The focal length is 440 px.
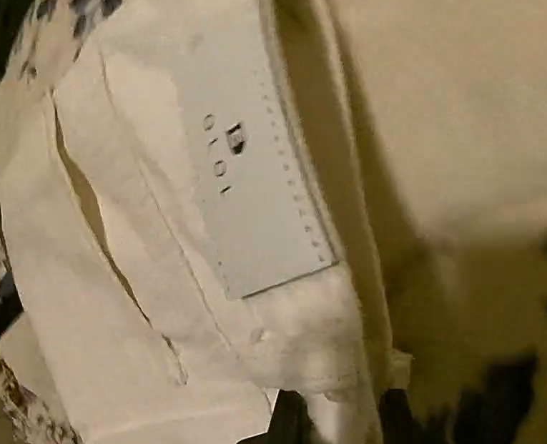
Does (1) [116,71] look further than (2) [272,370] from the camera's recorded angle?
Yes

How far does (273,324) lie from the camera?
0.110 m

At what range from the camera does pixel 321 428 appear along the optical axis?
9.9cm

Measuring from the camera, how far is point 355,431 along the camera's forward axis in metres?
0.096

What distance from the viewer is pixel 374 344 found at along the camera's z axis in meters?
0.107

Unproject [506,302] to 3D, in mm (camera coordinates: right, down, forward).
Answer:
(64, 21, 108)

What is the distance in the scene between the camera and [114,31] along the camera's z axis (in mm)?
153

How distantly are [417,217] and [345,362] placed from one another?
48 mm

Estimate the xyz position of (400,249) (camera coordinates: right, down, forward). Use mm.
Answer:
(38, 8, 127)

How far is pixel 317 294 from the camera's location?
10.2cm

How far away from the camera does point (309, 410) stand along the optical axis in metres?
0.101

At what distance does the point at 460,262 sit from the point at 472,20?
68mm

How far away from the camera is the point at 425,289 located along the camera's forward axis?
4.86 inches

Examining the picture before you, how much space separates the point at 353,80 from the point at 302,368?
8.3 centimetres

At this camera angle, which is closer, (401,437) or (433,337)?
(401,437)

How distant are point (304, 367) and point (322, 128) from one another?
0.064 metres
